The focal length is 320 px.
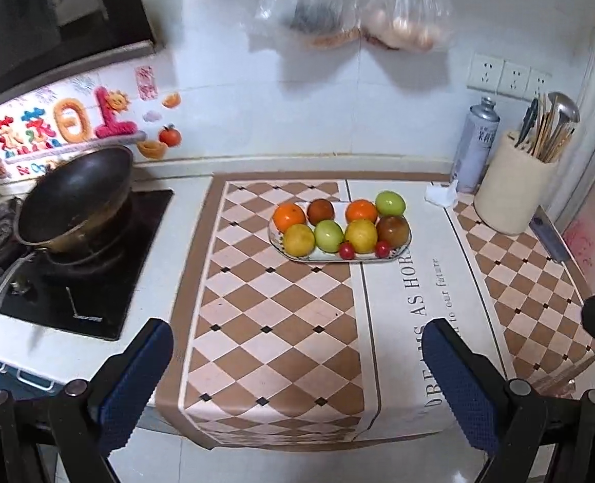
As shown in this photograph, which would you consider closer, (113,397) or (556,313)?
(113,397)

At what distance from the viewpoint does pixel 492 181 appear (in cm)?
60.5

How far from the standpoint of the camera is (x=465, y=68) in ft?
1.87

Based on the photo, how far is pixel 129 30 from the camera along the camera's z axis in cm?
42.7

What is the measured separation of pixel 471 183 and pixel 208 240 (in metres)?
0.65

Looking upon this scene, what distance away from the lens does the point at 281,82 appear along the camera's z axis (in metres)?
0.62

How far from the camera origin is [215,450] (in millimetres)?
967

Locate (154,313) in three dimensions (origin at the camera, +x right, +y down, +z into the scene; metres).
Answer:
(-0.255, 0.131, 0.511)

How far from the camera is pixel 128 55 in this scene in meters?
0.46

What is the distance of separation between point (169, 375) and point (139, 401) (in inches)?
16.29

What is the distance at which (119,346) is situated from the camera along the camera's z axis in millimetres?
464

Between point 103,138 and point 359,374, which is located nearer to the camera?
point 359,374

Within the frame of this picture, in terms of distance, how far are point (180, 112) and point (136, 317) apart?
1.542 ft

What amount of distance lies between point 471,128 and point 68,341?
0.97 metres

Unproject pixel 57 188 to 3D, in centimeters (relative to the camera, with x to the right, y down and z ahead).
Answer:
(-58.0, -12.3, 59.2)

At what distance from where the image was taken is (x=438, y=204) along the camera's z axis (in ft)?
2.28

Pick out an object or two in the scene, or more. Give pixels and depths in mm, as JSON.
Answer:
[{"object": "mat", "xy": [272, 343], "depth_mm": 481}, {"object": "wok", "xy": [75, 199], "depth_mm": 613}]

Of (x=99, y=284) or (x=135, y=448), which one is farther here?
(x=135, y=448)
